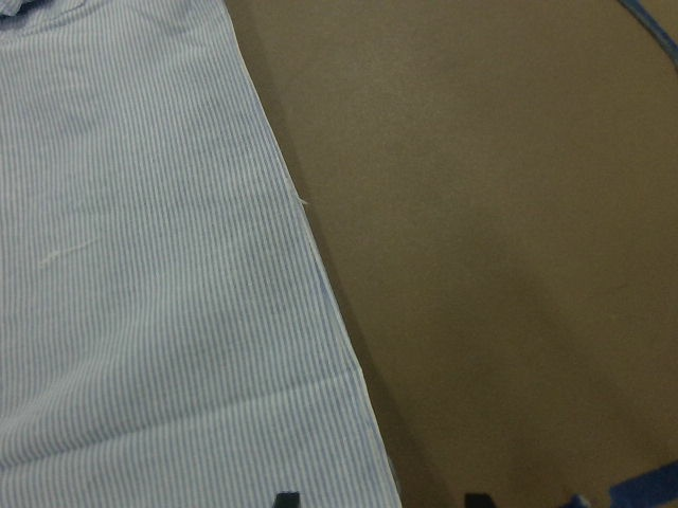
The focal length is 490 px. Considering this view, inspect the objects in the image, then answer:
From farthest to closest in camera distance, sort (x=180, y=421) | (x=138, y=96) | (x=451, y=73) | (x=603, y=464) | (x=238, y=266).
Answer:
(x=138, y=96) → (x=451, y=73) → (x=238, y=266) → (x=180, y=421) → (x=603, y=464)

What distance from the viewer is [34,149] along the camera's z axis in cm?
25.3

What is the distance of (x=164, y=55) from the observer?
0.27 metres

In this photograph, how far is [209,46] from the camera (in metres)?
0.26

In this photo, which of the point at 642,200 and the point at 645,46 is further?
the point at 645,46

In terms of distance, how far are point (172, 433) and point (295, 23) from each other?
0.21m

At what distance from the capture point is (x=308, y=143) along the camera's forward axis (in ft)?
0.77

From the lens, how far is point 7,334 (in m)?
0.21

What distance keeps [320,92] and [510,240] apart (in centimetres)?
11.8

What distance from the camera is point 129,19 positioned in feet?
0.92

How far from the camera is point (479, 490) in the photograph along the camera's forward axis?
16.8 cm

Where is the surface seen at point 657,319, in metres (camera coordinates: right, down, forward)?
(0.117, 0.025, 0.181)

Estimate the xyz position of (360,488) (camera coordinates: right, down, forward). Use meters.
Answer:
(0.007, 0.082, 0.170)

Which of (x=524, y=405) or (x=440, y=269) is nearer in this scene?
(x=524, y=405)

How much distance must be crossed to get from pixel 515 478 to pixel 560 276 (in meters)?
0.08

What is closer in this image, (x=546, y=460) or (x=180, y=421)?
(x=546, y=460)

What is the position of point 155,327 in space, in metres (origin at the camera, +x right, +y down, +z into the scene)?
(-0.077, 0.031, 0.205)

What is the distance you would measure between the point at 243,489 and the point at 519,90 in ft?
0.68

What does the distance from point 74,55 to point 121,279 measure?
144 mm

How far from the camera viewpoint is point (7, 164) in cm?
25.0

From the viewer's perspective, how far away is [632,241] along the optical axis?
0.19m

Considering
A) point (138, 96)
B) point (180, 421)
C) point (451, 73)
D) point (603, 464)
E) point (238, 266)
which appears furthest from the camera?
point (138, 96)
